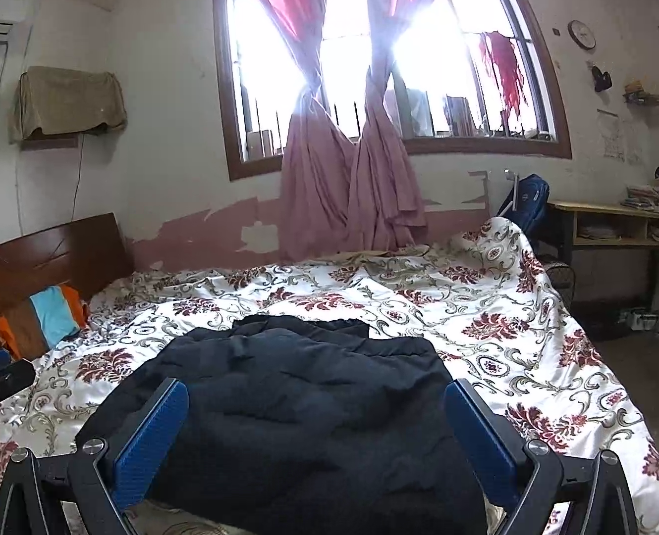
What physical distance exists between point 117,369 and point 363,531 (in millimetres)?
635

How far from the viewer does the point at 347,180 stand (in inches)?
53.53

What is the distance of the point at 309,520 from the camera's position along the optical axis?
20.9 centimetres

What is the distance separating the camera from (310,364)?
361 mm

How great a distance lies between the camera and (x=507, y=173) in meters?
1.133

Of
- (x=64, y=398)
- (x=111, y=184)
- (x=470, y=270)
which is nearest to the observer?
(x=64, y=398)

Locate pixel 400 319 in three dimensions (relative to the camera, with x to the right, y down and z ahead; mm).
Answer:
(178, 129, 738)

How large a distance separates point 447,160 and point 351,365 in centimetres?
122.3

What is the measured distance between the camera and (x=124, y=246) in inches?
66.70

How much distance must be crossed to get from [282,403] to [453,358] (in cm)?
36.3

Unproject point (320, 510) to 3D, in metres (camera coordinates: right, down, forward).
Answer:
(-0.005, 0.219, 0.211)

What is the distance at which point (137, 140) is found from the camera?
1491mm

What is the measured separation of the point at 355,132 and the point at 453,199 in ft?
1.823

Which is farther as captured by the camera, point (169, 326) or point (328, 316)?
point (169, 326)

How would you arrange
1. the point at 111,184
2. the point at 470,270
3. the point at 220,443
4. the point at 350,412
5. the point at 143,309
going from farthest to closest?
the point at 111,184 > the point at 143,309 > the point at 470,270 > the point at 350,412 > the point at 220,443

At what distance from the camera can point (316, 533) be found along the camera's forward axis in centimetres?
20.7

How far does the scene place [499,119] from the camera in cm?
123.5

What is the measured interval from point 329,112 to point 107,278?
5.030 ft

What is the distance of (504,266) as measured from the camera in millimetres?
945

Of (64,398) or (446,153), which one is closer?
(64,398)

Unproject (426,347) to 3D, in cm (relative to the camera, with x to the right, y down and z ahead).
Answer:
(15.5, 12.3, 45.2)

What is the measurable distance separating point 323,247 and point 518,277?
0.875 metres

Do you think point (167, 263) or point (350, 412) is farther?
point (167, 263)
